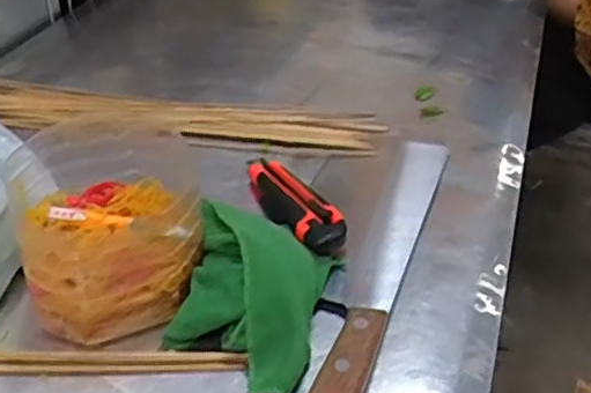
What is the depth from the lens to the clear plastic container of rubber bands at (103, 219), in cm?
55.3
